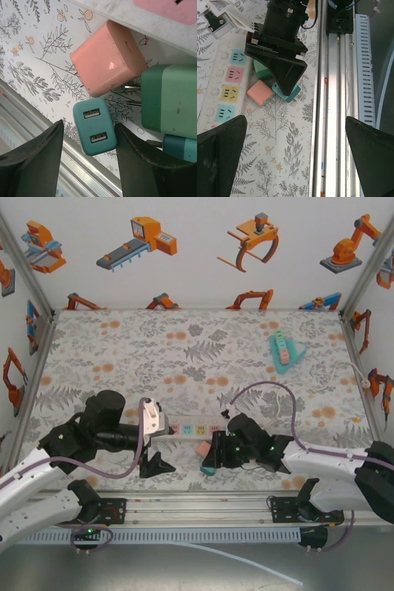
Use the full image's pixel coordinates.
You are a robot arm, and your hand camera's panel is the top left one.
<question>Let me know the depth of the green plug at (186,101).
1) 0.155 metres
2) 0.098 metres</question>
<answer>2</answer>
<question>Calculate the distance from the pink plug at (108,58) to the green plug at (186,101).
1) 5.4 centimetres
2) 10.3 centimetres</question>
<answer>1</answer>
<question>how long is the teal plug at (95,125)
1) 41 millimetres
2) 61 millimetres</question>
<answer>1</answer>
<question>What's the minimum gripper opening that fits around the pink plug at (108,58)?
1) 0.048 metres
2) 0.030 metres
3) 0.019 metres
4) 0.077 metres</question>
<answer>1</answer>
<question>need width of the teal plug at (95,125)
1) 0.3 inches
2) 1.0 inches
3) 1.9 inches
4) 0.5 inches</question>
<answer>2</answer>
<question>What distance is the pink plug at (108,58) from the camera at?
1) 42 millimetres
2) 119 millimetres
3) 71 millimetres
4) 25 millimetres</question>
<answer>2</answer>
